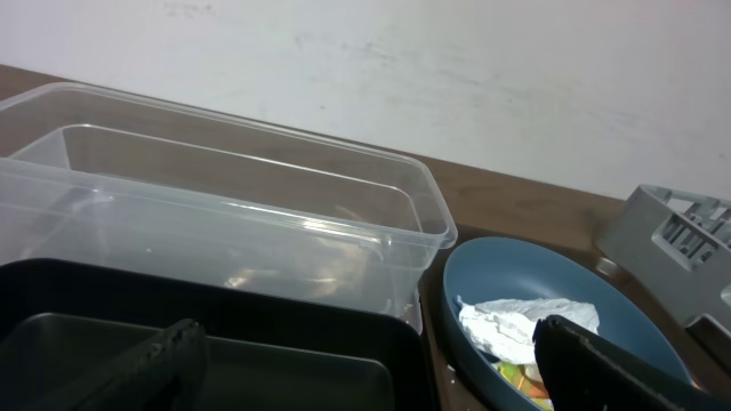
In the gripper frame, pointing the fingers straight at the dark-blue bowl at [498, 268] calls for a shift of 13.2 centimeters right and 15.1 centimeters down.
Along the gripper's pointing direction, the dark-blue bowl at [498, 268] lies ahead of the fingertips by 24.0 centimeters.
